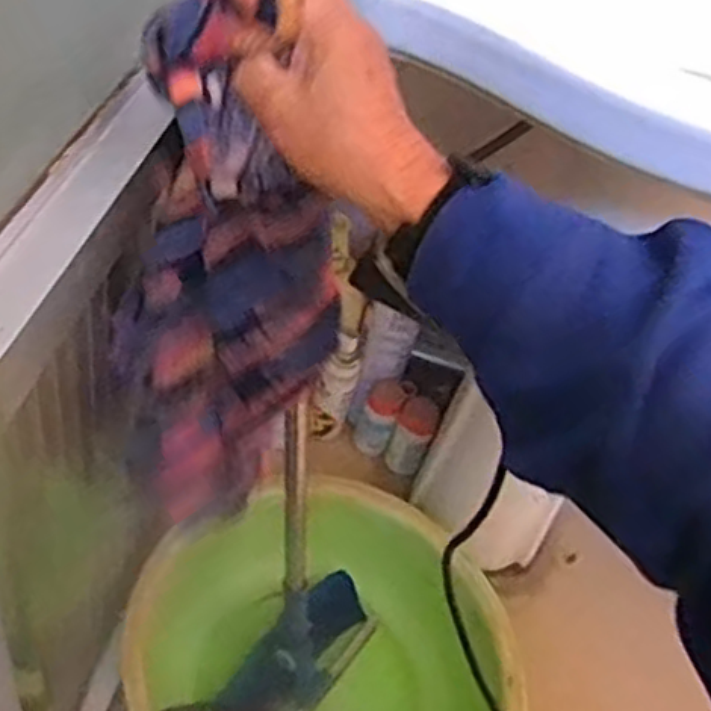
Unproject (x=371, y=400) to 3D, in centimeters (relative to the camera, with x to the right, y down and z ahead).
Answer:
(1.4, 4.9, 107.8)

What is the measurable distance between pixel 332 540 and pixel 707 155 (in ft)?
2.016

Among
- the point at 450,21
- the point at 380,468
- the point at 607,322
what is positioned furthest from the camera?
the point at 380,468

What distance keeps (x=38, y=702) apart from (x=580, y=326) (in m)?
0.460

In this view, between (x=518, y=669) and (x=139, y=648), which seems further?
(x=518, y=669)

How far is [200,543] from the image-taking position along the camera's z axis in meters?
0.854

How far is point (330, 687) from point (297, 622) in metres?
0.096

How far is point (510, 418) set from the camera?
0.407 m

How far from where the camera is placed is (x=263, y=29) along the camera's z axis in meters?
0.404

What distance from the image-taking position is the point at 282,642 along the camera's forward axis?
0.885 metres

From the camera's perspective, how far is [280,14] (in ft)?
1.328

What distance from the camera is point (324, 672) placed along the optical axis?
94.2 centimetres

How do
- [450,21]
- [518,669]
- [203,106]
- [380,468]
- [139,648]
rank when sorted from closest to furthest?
1. [203,106]
2. [450,21]
3. [139,648]
4. [518,669]
5. [380,468]

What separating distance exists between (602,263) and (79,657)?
0.639 metres

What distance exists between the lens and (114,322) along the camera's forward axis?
0.568m

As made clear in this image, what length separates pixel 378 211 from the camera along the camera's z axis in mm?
395

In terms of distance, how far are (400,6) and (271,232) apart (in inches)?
6.28

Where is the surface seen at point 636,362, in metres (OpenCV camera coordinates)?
(0.104, 0.001, 0.361)

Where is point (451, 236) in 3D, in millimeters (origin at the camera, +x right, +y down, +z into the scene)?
(40, -52, 389)

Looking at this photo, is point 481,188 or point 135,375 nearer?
point 481,188

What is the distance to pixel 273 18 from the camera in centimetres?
40.6

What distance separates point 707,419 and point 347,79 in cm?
19.8

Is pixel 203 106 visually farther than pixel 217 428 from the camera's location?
No
